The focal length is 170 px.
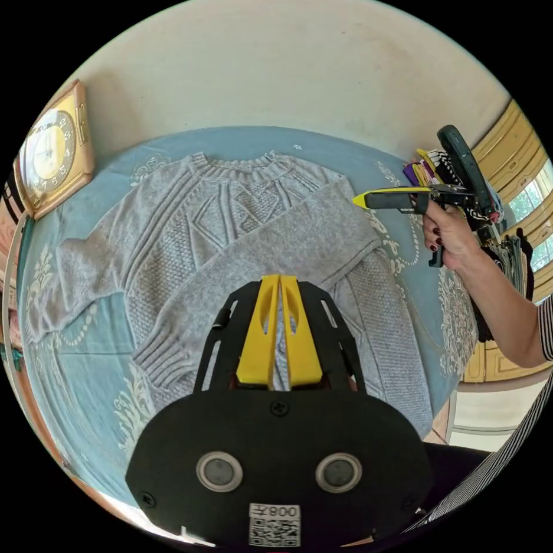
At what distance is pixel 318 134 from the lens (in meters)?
0.424

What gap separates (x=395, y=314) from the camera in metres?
0.249

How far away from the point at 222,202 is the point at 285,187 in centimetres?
12.2

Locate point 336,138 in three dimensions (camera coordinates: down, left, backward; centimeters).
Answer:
(-49.9, -21.2, -45.0)

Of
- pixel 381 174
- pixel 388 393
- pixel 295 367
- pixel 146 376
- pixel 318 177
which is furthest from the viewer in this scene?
pixel 381 174

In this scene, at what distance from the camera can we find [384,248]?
1.034 ft

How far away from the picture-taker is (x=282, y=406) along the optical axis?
4.6 cm

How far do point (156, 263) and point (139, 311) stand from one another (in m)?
0.071

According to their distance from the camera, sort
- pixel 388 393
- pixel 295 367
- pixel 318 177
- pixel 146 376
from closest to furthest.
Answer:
1. pixel 295 367
2. pixel 146 376
3. pixel 388 393
4. pixel 318 177

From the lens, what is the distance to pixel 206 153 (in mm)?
294

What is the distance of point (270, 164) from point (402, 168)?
2.317 ft

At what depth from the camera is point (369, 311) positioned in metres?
0.244

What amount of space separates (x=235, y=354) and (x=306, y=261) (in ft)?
0.631

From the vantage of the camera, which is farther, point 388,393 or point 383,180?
point 383,180

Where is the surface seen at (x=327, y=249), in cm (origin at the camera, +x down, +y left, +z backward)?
(-4.3, -8.2, -25.7)

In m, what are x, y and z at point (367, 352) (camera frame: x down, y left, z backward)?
(0.119, -0.144, -0.221)

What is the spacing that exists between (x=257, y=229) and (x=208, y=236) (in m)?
0.073

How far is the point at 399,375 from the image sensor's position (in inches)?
8.45

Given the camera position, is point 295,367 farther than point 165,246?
No

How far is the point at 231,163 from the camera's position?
0.963ft

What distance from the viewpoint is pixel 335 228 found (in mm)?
275

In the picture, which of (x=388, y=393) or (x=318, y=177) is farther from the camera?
(x=318, y=177)

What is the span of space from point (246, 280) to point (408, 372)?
33.5 cm
